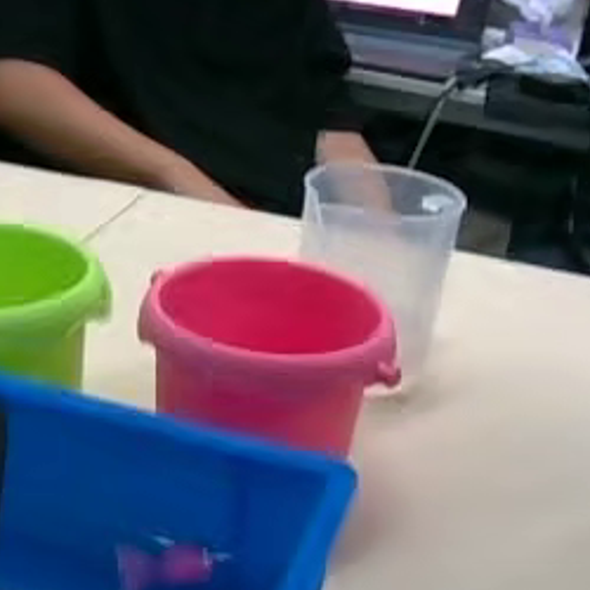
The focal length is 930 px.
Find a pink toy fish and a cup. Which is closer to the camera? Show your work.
Pink toy fish: pixel (180, 565), depth ≈ 35.0 cm
Cup: pixel (411, 239), depth ≈ 52.2 cm
Compare the depths: 35.0 < 52.2
Closer to the camera: pink toy fish
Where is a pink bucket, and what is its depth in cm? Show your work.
Location: (296, 362)
Opposite edges: (140, 313), (398, 379)
Apparent span = √((398 − 140)² + (379 − 313)²) = 266 px
True span ≈ 11.5 cm
Depth = focal length × true span / apparent span = 930 × 11.5 / 266 = 40.2 cm
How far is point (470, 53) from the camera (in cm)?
130.3
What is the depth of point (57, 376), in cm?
41.1
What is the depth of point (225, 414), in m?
0.382
